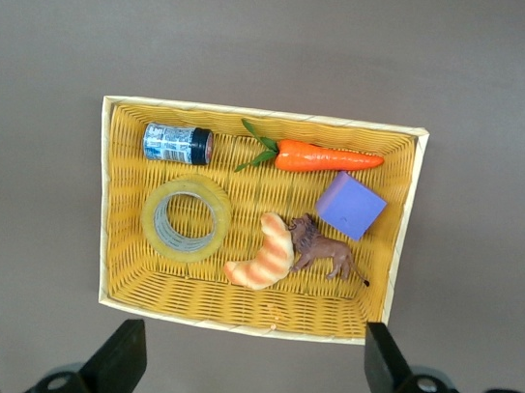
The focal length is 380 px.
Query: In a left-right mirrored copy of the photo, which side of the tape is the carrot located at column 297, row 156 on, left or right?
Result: left
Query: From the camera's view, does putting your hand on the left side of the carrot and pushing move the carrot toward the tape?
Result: no
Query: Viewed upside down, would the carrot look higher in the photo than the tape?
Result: no
